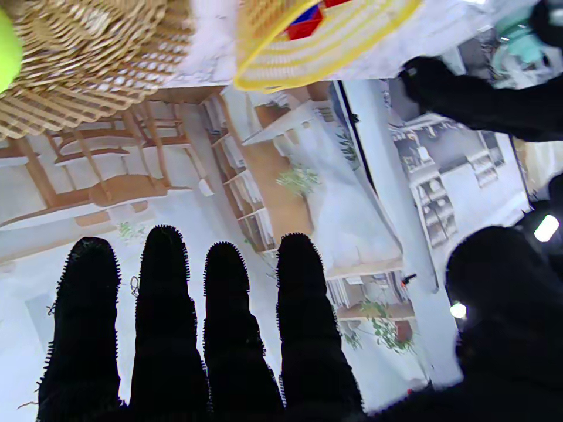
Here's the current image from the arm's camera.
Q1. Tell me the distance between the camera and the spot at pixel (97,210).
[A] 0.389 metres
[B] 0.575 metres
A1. B

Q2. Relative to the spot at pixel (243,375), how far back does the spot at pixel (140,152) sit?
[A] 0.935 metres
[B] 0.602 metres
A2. B

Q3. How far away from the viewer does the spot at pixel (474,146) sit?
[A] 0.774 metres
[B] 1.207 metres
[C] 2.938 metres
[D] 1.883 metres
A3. C

